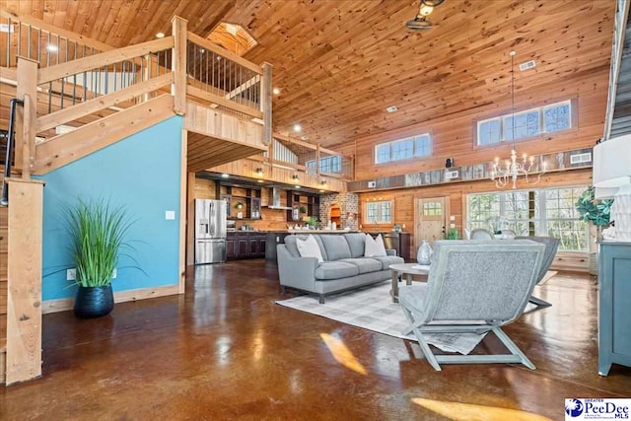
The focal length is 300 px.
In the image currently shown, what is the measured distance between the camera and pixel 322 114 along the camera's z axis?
9414mm

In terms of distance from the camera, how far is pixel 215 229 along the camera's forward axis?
796 cm

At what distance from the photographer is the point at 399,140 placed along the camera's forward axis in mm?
10125

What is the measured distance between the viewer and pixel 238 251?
8.84 m

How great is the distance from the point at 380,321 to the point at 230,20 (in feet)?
19.8

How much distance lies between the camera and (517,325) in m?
3.09

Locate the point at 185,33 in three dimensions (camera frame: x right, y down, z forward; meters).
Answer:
(-1.88, -2.57, 4.32)

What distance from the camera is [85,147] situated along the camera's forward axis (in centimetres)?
352

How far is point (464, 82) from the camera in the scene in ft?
24.1

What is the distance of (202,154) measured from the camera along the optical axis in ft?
19.0

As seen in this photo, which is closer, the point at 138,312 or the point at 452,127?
the point at 138,312

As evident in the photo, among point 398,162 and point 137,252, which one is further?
point 398,162

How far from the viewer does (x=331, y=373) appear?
6.62 feet

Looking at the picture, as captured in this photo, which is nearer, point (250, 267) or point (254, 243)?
point (250, 267)

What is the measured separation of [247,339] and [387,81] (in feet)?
22.8

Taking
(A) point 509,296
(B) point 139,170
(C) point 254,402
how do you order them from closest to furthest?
(C) point 254,402 < (A) point 509,296 < (B) point 139,170

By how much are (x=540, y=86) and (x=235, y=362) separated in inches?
354

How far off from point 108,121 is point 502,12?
6462 mm

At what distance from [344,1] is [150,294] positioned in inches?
221

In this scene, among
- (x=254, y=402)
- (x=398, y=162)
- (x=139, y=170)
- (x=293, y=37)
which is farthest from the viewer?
(x=398, y=162)

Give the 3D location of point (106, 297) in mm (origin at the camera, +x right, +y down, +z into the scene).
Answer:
(-2236, 931, 3205)

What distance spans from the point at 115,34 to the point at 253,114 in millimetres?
3445

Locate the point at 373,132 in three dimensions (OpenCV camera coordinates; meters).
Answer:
(2.04, -2.76, 10.59)
